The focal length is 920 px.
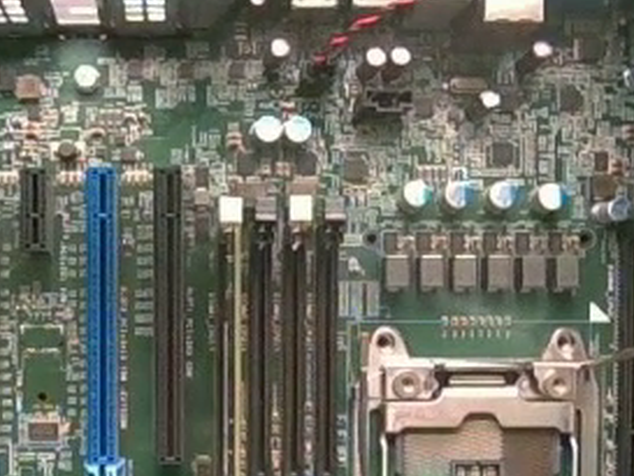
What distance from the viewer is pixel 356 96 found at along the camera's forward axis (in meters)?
0.298

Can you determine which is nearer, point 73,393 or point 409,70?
point 73,393

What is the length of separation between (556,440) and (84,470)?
147 millimetres

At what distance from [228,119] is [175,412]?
93 mm

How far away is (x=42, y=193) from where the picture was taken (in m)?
0.271

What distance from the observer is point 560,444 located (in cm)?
29.6

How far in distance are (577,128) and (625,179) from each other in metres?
0.022

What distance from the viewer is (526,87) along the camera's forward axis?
30.8 cm

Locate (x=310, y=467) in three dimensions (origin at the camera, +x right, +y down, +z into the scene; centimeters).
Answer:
(-0.2, 7.1, 28.2)

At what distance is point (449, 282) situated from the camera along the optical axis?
0.965 ft

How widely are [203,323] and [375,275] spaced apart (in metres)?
0.056

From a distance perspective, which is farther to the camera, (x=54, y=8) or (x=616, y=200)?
(x=616, y=200)

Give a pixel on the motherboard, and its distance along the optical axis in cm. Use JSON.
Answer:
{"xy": [107, 87], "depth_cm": 28.7}

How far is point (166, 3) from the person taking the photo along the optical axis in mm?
265

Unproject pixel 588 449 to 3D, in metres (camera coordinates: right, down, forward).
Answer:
(0.084, 0.066, 0.297)

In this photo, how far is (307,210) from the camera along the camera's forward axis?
0.272 meters

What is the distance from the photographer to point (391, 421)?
0.284 metres
